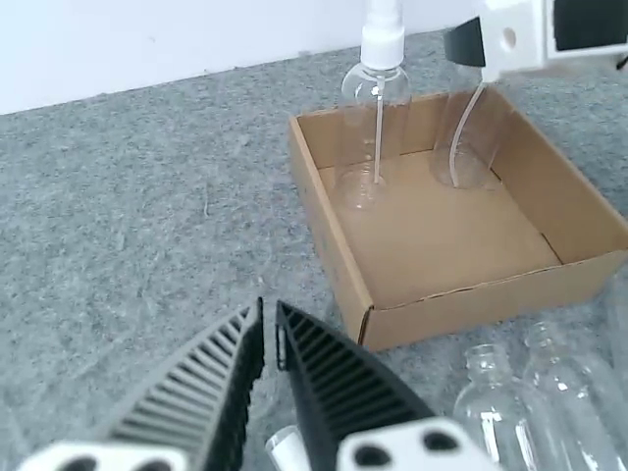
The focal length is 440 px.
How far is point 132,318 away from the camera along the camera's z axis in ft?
0.878

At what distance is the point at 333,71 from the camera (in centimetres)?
44.8

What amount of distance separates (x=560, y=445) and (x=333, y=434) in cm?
19.5

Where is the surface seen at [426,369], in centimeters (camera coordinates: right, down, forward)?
(6.3, 7.3, 24.6)

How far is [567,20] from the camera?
163 millimetres

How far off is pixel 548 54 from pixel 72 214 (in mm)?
310

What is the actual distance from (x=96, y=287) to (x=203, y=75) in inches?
10.01

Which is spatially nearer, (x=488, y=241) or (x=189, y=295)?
(x=189, y=295)

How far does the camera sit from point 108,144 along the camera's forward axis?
1.223 feet

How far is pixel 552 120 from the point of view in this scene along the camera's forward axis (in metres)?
0.392

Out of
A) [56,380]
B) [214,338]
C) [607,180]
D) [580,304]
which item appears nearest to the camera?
[214,338]

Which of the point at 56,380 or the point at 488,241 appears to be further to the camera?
the point at 488,241

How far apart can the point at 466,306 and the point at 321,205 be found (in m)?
0.096

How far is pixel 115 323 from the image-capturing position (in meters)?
0.266

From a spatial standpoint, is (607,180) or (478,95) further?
(607,180)

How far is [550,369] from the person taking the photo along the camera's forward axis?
24.5cm

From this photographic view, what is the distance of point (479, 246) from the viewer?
0.983 feet

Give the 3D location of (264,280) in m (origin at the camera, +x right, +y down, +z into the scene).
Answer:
(-0.031, 0.028, 0.284)

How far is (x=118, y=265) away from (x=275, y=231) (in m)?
0.106

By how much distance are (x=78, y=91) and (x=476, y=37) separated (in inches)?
14.11

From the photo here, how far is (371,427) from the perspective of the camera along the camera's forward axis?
0.269ft

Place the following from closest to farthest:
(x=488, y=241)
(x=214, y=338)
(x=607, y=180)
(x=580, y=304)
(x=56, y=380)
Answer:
(x=214, y=338) → (x=56, y=380) → (x=580, y=304) → (x=488, y=241) → (x=607, y=180)

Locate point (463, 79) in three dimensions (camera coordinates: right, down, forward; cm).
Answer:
(9.9, -10.3, 29.1)
